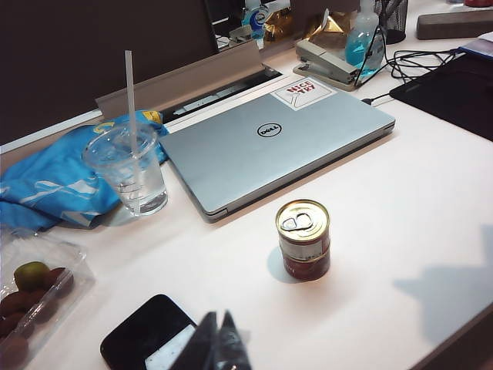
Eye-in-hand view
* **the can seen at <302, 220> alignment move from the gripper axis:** 57 mm to the right / 122 mm down
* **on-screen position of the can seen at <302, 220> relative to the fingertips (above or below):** above
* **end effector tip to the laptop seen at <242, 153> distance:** 449 mm
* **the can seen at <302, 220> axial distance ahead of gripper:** 229 mm
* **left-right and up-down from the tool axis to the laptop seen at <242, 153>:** 12 mm to the left / 137 mm down
